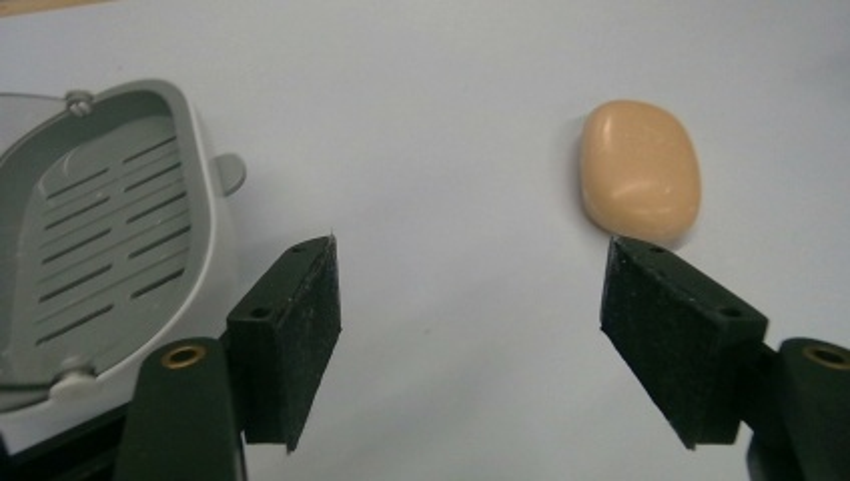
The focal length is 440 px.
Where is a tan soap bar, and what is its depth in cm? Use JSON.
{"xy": [642, 187], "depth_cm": 19.9}
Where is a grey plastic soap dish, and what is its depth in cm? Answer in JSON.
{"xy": [119, 283], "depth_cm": 14.1}
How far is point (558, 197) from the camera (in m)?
0.222
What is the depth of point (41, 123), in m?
0.171
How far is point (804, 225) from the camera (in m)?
0.222
